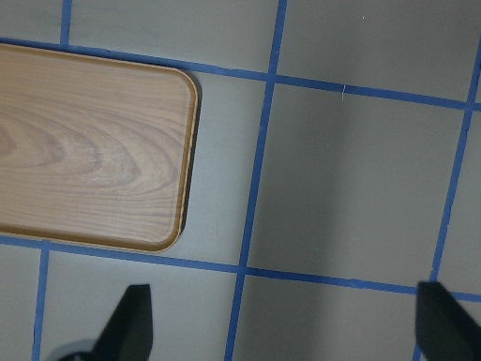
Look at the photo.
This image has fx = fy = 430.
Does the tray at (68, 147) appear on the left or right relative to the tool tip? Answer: left
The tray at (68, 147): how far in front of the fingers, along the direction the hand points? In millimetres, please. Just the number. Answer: 353
